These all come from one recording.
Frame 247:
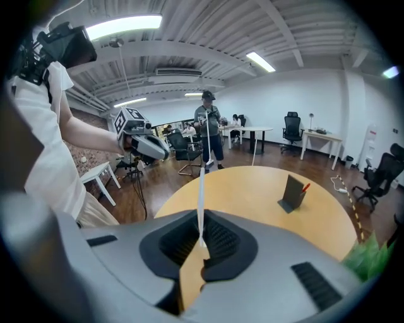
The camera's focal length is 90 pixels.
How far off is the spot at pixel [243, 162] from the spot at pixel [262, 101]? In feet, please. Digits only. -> 8.5
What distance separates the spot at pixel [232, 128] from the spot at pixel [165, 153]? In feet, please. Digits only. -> 11.1
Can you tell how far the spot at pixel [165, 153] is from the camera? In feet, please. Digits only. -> 0.7
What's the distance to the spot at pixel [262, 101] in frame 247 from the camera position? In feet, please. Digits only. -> 9.4
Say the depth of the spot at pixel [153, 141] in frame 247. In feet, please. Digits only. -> 0.9
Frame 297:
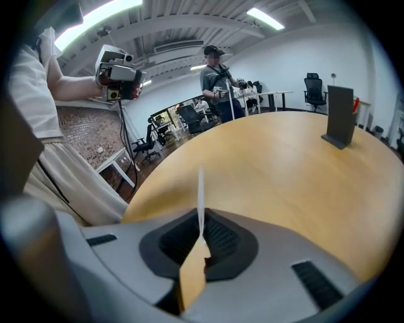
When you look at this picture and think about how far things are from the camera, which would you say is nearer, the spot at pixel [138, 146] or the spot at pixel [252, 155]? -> spot at pixel [252, 155]
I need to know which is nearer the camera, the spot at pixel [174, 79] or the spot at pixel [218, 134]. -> spot at pixel [218, 134]
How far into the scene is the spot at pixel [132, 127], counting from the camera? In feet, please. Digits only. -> 13.1
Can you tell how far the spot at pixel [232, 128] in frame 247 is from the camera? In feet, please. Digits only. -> 10.5
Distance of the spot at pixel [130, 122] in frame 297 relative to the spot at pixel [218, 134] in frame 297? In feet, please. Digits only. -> 17.2
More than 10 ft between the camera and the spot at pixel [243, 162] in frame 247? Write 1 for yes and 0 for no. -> 0
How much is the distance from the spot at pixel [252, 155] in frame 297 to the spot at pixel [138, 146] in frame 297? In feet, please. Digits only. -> 9.8
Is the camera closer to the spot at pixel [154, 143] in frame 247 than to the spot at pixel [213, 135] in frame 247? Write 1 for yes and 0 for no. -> 1
